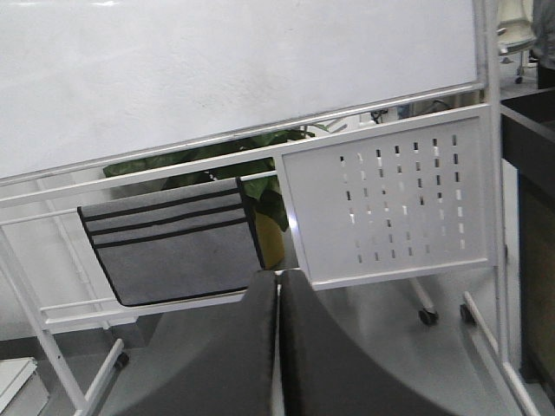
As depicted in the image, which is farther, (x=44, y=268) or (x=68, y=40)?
(x=44, y=268)

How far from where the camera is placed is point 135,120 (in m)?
0.924

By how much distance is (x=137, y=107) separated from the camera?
911mm

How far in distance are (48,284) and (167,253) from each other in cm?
76.3

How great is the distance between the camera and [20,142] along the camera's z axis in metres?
0.968

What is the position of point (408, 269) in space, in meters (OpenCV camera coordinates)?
(0.301, 0.179, 0.993)

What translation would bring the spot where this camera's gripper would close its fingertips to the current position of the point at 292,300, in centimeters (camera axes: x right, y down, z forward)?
(0.3, -0.5, -2.2)

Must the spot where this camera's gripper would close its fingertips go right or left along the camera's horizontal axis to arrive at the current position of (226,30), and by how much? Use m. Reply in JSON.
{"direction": "left", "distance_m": 0.098}

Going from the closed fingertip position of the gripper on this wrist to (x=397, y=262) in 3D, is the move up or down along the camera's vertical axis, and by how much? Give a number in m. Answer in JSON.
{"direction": "down", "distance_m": 0.131}

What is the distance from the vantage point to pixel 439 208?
935 millimetres

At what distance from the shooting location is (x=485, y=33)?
2.592ft

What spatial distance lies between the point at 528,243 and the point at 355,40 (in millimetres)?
575

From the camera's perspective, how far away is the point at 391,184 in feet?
3.032

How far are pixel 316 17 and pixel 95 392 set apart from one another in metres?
1.276

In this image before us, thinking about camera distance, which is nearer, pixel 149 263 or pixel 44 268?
pixel 149 263

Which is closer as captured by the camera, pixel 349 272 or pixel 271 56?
pixel 271 56

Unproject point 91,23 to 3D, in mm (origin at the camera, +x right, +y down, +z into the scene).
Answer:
(-364, -330, 850)

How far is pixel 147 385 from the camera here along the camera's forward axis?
4.698ft

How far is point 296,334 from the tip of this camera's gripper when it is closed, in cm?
3.6

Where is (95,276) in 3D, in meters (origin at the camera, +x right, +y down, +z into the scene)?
(-0.625, 0.290, 1.489)

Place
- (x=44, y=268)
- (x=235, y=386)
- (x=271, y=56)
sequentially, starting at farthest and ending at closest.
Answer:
(x=44, y=268)
(x=271, y=56)
(x=235, y=386)

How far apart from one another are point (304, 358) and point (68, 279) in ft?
5.362

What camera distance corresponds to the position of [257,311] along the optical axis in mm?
92

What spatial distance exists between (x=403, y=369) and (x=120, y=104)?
1.010 meters

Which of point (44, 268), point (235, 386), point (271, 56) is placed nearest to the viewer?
point (235, 386)

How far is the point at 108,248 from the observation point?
1.045 m

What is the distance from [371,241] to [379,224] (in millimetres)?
45
